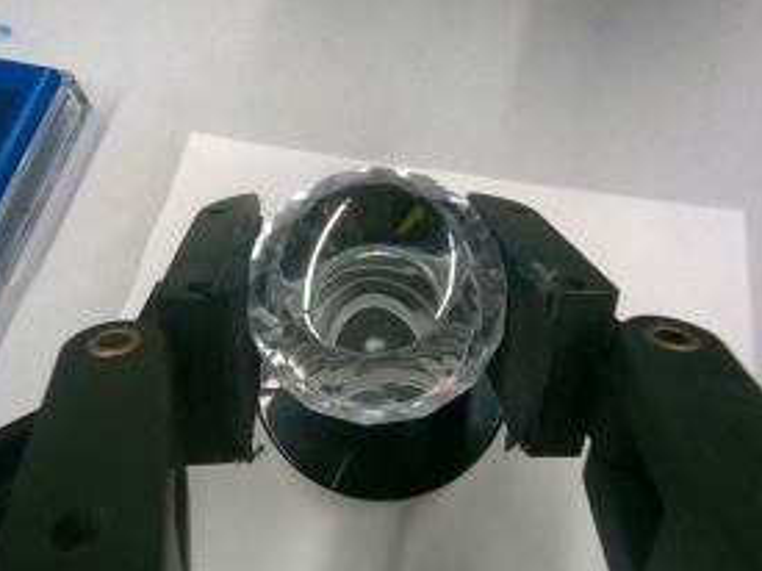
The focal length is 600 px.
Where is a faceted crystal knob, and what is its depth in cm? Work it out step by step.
Position in the image: (408, 228)
Edges: (250, 296), (502, 296)
Apparent size = 502 − 250 = 252 px
True size ≈ 3.7 cm
Distance from the camera = focal length × true size / apparent size = 600 × 3.7 / 252 = 8.8 cm
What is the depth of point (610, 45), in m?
0.167
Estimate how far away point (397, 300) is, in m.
0.089
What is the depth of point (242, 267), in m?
0.088
